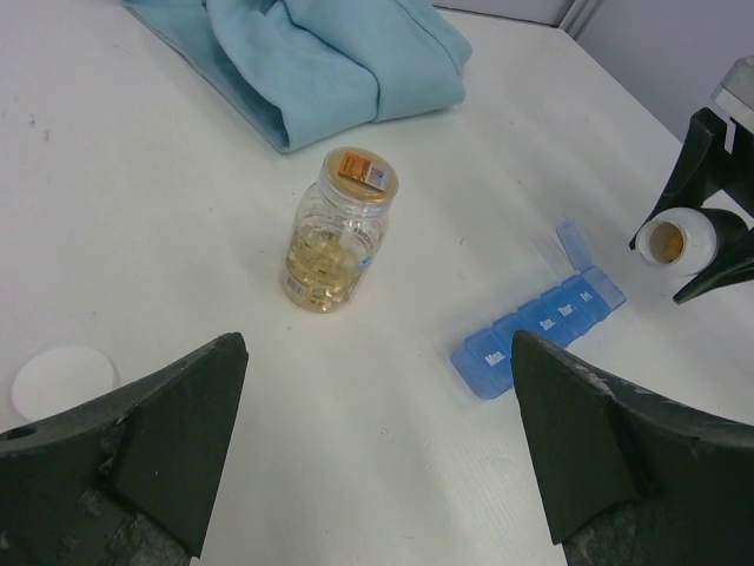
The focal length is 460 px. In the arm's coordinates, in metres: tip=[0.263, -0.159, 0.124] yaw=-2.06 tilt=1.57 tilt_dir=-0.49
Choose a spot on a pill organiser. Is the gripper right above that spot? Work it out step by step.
Pill organiser: pixel (563, 313)
Where the gripper would land: (306, 456)
Offset right in the image ≈ 0.170 m
Offset up in the image ≈ 0.111 m
Image right, in the arm's axes = (cos(yaw), sin(yaw)) = (cos(-2.06), sin(-2.06)) = (-0.470, -0.883)
Image up, in the arm's axes = (-sin(yaw), cos(yaw)) = (0.883, -0.470)
Move = offset right · image right + offset up · image up = 0.170 · (-0.470, -0.883) + 0.111 · (0.883, -0.470) = (0.018, -0.202) m
New position = tip + move = (0.263, -0.159) + (0.018, -0.202) = (0.281, -0.361) m
Distance to move = √(0.018² + (-0.202)²) = 0.203 m
Lined up (within 0.02 m)? 0.203 ≥ 0.02, so no
